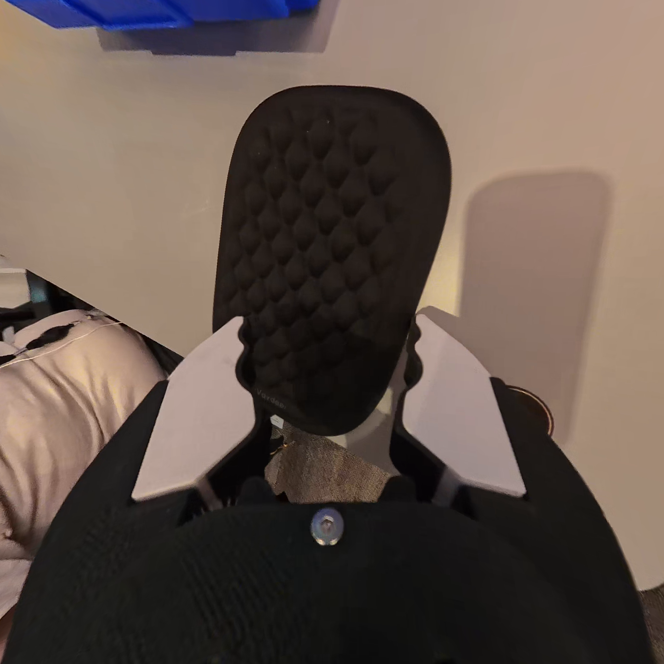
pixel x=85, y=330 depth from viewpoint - 44.4 cm
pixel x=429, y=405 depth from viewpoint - 8.0 cm
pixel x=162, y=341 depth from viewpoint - 25.6 cm
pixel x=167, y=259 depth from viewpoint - 22.9 cm
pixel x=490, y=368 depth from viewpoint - 13.6 cm
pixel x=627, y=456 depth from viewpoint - 11.8 cm
